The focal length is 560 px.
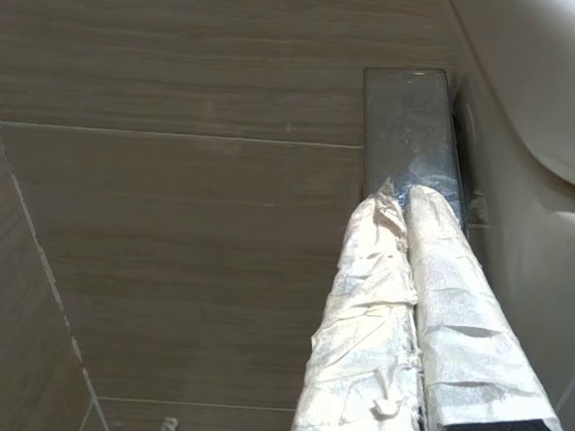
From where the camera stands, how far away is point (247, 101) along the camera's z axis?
426 mm

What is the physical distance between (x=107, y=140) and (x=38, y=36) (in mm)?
85

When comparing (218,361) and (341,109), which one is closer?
(341,109)

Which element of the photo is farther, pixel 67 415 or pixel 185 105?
pixel 67 415

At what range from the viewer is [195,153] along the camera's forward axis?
0.453 metres

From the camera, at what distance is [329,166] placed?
449mm

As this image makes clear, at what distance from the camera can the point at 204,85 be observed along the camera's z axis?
421mm

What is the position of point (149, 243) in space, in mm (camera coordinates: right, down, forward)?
(-120, 25, 503)

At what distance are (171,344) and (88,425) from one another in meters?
0.156

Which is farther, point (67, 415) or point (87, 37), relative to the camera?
point (67, 415)

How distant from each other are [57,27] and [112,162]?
10.6 centimetres

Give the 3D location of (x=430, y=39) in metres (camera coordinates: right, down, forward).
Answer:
(0.101, -0.124, 0.388)

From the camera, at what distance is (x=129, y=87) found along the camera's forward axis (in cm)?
42.6

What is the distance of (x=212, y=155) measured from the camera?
0.452 metres

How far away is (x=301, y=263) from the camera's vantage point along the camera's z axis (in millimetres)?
498

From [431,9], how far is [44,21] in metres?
0.264

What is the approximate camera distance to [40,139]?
1.493 ft

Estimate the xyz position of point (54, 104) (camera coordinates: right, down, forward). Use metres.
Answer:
(-0.172, -0.082, 0.439)

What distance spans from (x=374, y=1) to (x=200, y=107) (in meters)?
0.149

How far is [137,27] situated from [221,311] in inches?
10.31

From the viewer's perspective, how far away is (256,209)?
474 mm
